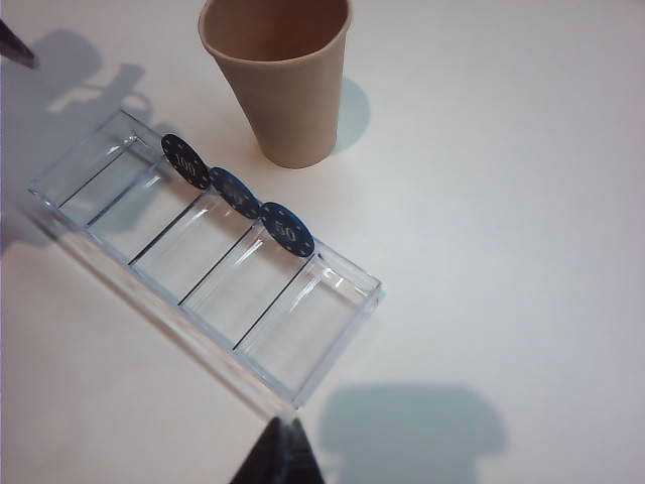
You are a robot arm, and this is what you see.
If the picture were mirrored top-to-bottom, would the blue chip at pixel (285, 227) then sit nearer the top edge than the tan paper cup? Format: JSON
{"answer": "yes"}
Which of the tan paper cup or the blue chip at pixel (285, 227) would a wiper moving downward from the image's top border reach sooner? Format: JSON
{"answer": "the tan paper cup"}
